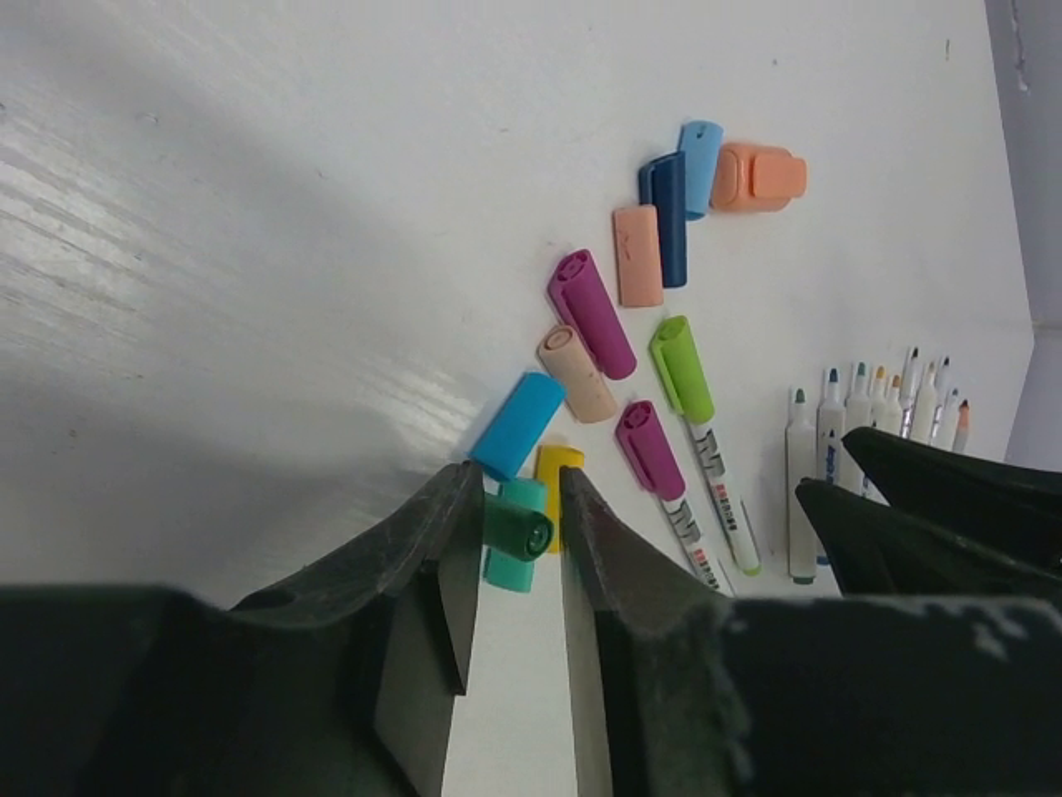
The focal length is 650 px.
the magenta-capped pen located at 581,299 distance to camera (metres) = 0.179
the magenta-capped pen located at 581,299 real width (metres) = 0.012
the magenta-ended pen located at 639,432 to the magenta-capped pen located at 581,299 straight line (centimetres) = 5.3
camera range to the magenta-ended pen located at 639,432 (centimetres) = 21.0
